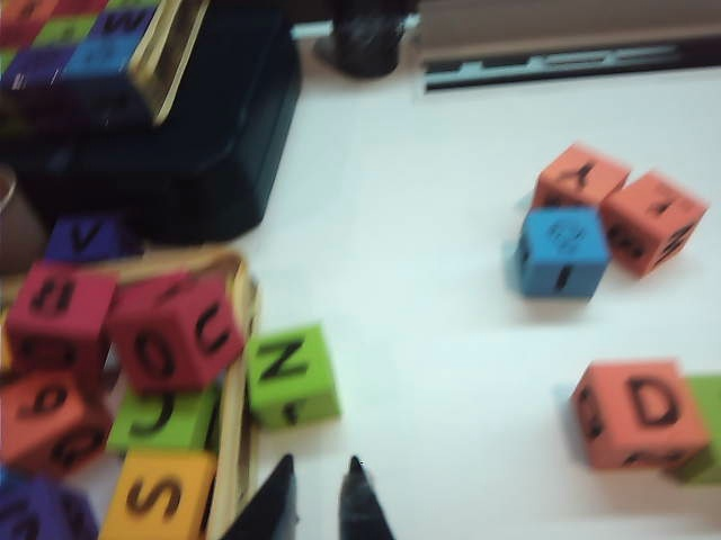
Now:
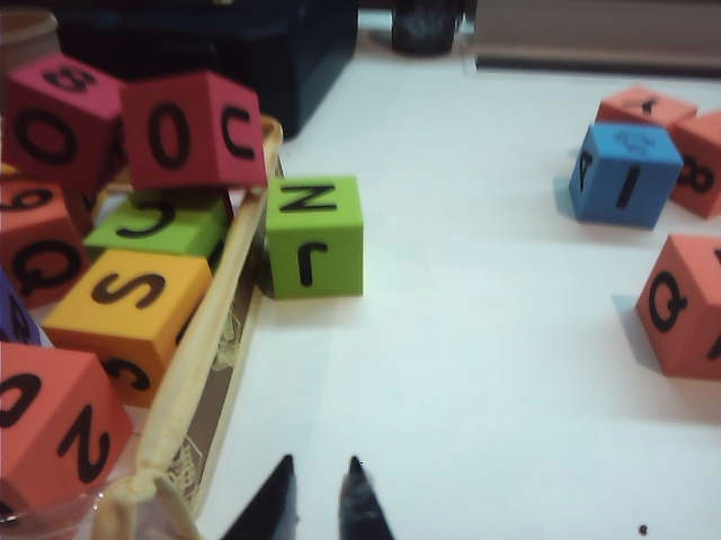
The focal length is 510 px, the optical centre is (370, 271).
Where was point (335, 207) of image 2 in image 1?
[306, 369]
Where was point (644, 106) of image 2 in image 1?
[579, 174]
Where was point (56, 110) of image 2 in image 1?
[52, 333]
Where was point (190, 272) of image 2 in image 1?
[200, 474]
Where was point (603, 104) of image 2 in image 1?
[540, 178]
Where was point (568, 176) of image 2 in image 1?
[515, 238]
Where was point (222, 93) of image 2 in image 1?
[193, 309]
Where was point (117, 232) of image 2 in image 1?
[131, 430]
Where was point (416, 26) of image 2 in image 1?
[358, 46]
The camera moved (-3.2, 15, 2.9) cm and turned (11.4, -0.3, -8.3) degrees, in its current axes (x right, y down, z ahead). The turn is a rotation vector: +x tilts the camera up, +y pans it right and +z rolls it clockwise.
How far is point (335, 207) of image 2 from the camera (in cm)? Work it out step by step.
Same point in image 1: (306, 369)
Lens distortion: small
With the camera's turn undone = (306, 369) rotated by (-11.4, 0.3, 8.3) degrees = (283, 468)
Disparity in y = 468 - 207 = 261 px
Pixels from centre = 468 - 271 = 197 px
Depth = (focal length × move down - pixels from centre × move ahead) / disparity = (510 × 15 - 197 × 2.9) / 261 = (7650 - 571.3) / 261 = 7078.7 / 261 = 27.1 cm
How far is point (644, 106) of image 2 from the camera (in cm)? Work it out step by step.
Same point in image 1: (579, 174)
Lens distortion: small
With the camera's turn undone = (579, 174) rotated by (-11.4, 0.3, 8.3) degrees = (584, 307)
Disparity in y = 307 - 106 = 201 px
Pixels from centre = 307 - 271 = 36 px
Depth = (focal length × move down - pixels from centre × move ahead) / disparity = (510 × 15 - 36 × 2.9) / 201 = (7650 - 104.4) / 201 = 7545.6 / 201 = 37.5 cm
